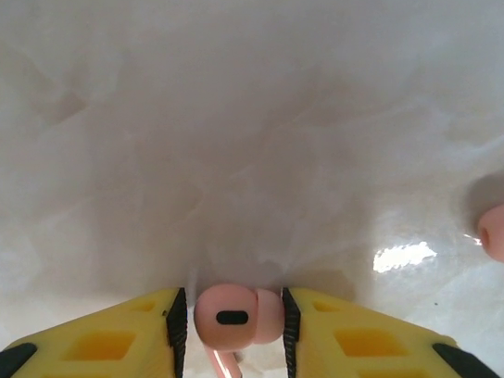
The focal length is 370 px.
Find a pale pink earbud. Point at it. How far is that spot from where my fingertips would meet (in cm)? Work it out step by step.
Where the fingertips would meet: pixel (235, 305), depth ≈ 9.3 cm
Pale pink earbud: pixel (235, 316), depth ≈ 8.7 cm
Forward = object depth - fingertip depth = 8.7 - 9.3 = -0.6 cm
Right of the fingertips ≈ 0.0 cm
Down from the fingertips ≈ 0.0 cm
Total distance = √(forward² + right² + down²) = √((-0.6)² + 0.0² + 0.0²) = 0.6 cm
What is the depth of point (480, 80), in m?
0.07
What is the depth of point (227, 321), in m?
0.09
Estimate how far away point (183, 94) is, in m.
0.08
